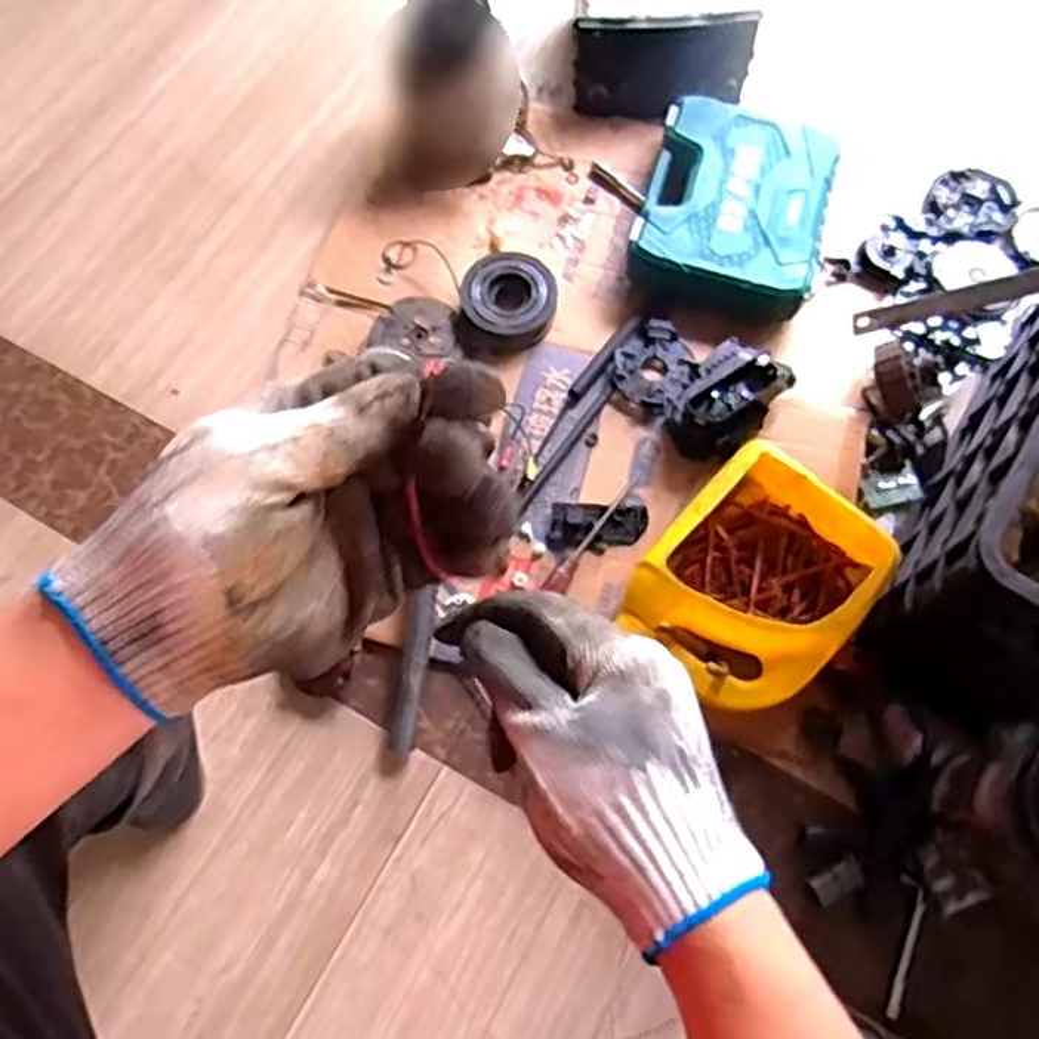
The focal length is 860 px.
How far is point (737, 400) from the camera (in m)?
0.85
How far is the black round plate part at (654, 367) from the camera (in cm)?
92.8
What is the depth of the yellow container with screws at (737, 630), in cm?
80.3
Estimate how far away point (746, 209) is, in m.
0.95
